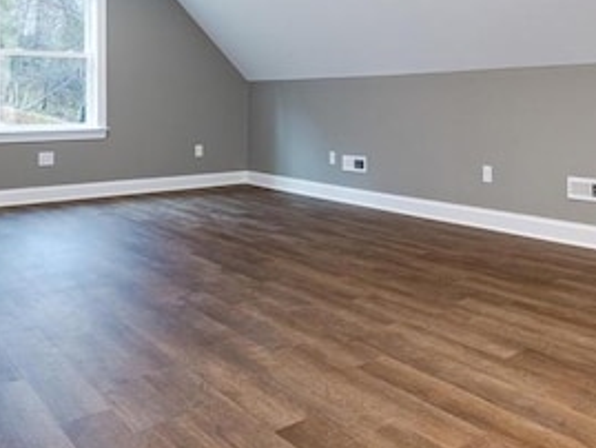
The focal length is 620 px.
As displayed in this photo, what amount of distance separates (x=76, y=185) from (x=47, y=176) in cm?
26

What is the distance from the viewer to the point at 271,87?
6.63 meters

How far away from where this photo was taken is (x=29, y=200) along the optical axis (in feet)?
19.7

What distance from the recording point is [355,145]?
5594 mm

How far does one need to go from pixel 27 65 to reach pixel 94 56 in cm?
56

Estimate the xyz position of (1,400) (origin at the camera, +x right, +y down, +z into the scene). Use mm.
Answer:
(-883, 515, 2193)

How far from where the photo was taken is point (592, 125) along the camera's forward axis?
3631 mm

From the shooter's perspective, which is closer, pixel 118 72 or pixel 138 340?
pixel 138 340

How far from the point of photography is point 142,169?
21.3 ft

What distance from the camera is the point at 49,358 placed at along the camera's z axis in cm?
250

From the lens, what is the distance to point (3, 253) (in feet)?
13.6

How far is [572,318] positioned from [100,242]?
3009mm

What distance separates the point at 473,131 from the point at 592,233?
3.89ft

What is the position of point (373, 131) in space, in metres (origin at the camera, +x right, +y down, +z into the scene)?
(0.68, -0.82, 5.37)

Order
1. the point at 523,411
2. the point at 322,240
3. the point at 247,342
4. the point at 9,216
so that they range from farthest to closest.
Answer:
the point at 9,216 → the point at 322,240 → the point at 247,342 → the point at 523,411

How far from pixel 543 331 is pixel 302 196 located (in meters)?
3.90

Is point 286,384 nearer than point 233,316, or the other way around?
point 286,384

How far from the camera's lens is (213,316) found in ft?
9.45

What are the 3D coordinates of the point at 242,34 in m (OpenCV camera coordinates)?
(-0.52, -1.89, 6.08)

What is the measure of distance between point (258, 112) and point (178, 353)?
4.72 metres

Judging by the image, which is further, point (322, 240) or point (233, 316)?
point (322, 240)

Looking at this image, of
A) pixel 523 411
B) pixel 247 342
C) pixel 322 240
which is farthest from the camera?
pixel 322 240

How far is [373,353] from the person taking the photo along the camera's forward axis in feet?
7.77
